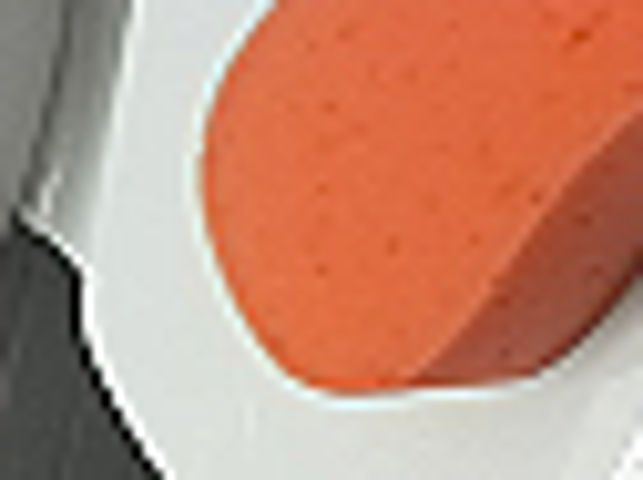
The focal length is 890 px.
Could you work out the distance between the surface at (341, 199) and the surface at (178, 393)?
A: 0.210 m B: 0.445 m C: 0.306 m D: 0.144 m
A: 0.210 m
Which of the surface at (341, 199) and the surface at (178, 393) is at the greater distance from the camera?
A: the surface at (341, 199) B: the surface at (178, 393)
B: the surface at (178, 393)
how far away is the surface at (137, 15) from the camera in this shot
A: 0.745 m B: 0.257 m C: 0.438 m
C: 0.438 m
